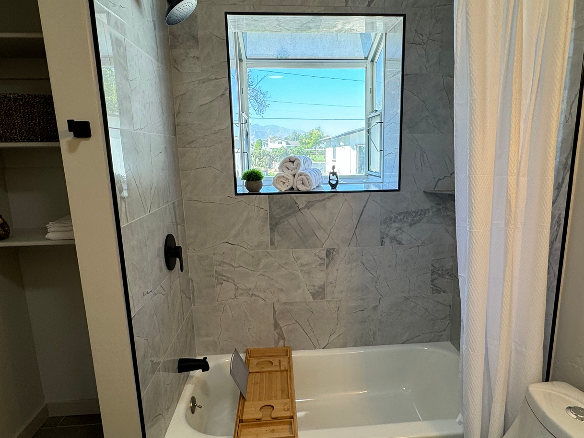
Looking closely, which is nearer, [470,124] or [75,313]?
[470,124]

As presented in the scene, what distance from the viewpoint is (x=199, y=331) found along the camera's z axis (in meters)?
2.27

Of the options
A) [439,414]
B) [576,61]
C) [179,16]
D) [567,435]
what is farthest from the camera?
[439,414]

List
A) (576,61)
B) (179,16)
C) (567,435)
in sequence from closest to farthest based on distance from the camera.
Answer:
(567,435) < (576,61) < (179,16)

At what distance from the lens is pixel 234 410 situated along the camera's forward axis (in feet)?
6.81

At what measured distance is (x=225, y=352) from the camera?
2291 millimetres

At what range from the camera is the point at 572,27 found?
1.23m

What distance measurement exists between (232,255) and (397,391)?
1.26m

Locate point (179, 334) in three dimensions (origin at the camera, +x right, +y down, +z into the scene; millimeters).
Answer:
(-539, 562, 1905)

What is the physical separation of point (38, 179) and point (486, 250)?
2.04 m

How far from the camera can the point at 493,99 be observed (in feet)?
3.94

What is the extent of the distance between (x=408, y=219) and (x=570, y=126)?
999 mm

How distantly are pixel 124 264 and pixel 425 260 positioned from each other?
5.34 feet

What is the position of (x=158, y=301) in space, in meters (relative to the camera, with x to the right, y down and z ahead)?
(-0.53, 0.34, 1.60)

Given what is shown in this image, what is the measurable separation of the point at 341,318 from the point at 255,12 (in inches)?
67.1

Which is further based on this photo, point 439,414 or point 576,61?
point 439,414

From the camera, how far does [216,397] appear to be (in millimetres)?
2097

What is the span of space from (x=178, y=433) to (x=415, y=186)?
1667mm

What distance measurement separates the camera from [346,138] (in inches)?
97.3

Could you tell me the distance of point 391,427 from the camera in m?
1.56

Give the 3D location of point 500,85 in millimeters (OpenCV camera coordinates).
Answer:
(658, -415, 1214)

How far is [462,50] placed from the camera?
1.23 meters

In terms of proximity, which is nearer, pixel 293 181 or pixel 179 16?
pixel 179 16
